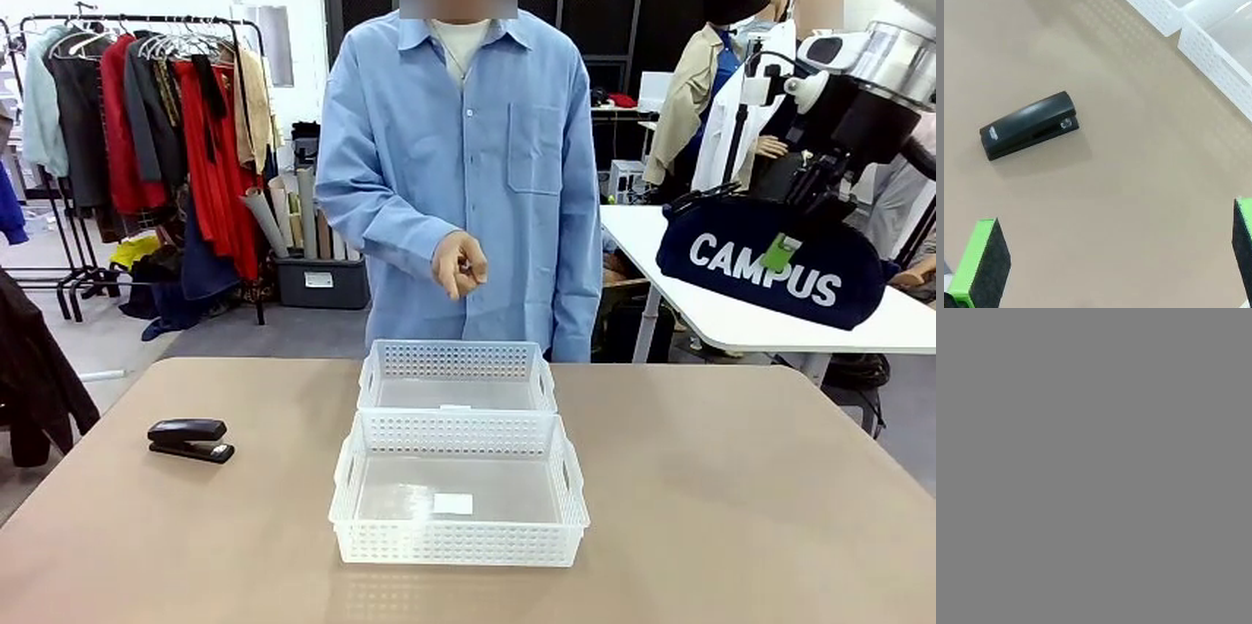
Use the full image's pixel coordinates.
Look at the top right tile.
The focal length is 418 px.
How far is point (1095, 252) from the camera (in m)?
0.450
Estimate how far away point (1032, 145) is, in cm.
50.9
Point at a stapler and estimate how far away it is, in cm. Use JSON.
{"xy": [1029, 124], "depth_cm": 47.6}
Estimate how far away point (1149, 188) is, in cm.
49.5
